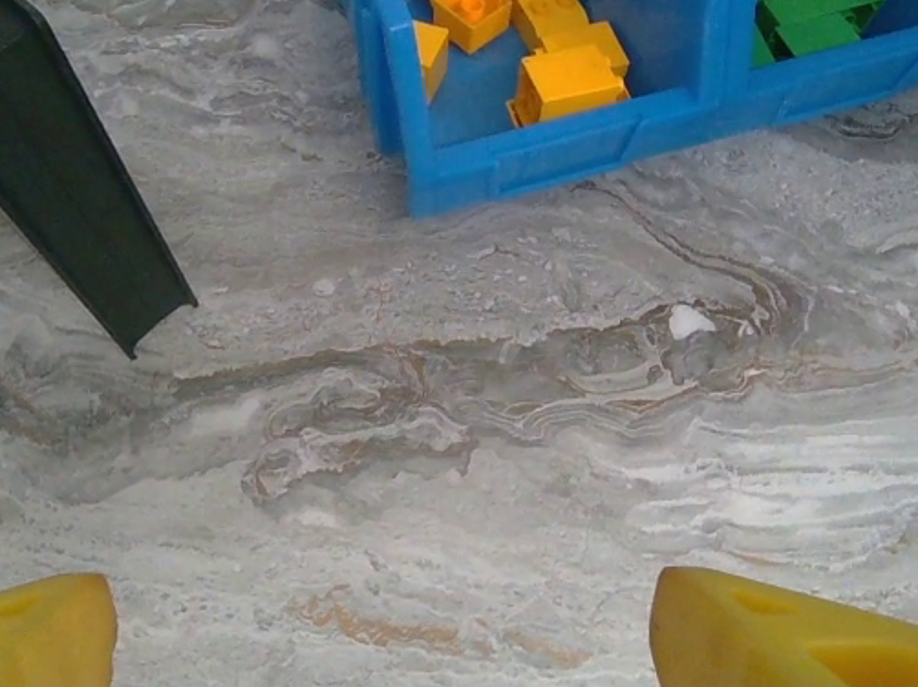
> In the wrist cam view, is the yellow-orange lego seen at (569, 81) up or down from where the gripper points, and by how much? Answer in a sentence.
In the gripper's frame, the yellow-orange lego seen at (569, 81) sits relative to its pointing line, up or down, at 3.8 centimeters up.
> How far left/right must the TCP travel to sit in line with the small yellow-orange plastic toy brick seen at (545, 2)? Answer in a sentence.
The side-to-side move that centers the gripper on the small yellow-orange plastic toy brick seen at (545, 2) is 9.5 centimeters right.
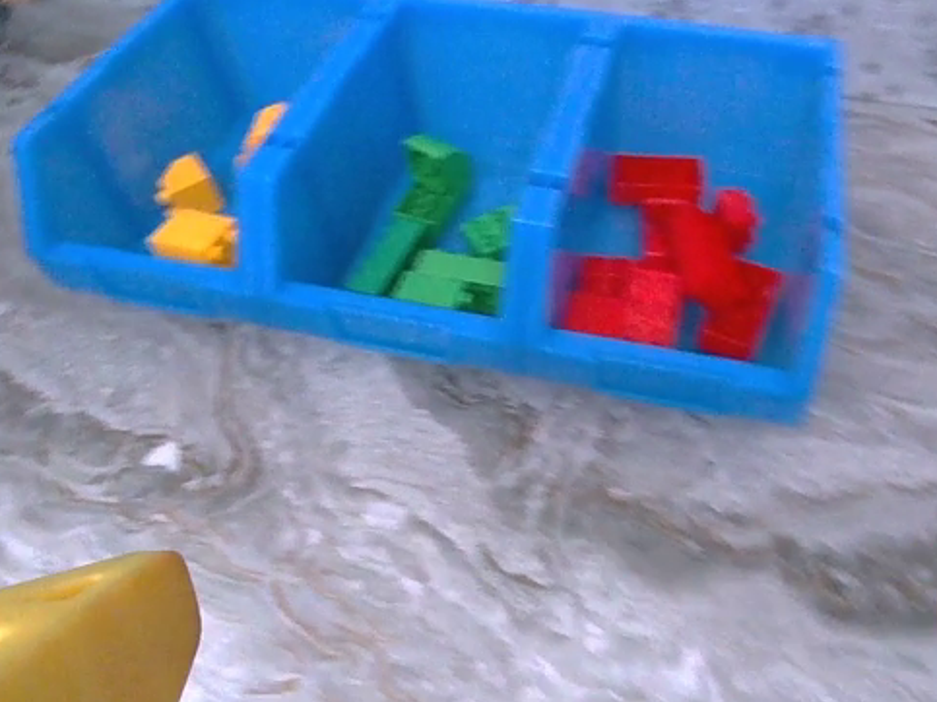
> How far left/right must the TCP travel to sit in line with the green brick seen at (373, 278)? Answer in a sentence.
The side-to-side move that centers the gripper on the green brick seen at (373, 278) is 11.4 centimeters left.
